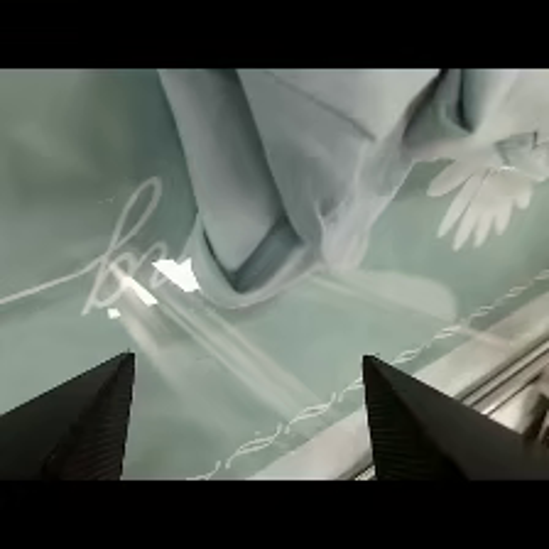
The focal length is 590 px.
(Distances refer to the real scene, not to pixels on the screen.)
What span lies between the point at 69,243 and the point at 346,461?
222 mm

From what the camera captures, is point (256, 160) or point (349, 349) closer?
point (256, 160)

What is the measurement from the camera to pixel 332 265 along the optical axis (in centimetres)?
24.3

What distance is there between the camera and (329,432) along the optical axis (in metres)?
0.302

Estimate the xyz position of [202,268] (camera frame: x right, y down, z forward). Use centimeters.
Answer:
(-1.8, -0.5, 20.0)

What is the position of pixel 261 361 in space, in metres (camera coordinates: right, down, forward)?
(0.002, 0.032, 0.242)

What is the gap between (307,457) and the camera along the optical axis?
29.8 centimetres

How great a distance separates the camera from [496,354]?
0.405 m

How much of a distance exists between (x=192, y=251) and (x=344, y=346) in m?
0.112

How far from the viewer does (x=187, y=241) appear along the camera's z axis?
0.628 ft

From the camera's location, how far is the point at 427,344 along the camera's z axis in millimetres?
332

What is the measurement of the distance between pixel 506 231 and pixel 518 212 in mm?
13

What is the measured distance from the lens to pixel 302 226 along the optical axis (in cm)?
20.4

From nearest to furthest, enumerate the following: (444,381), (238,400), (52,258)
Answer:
(52,258) < (238,400) < (444,381)

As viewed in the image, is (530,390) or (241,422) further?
(530,390)

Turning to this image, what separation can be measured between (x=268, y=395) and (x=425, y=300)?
0.107 m

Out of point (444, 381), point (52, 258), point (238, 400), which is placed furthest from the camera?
point (444, 381)

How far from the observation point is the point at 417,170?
0.838ft

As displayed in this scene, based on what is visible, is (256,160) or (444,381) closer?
(256,160)

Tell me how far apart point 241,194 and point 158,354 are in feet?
0.203

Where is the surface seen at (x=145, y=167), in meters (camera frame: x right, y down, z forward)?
(-0.032, -0.034, 0.171)

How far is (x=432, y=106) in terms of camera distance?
192mm

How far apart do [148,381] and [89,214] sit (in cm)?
6.8
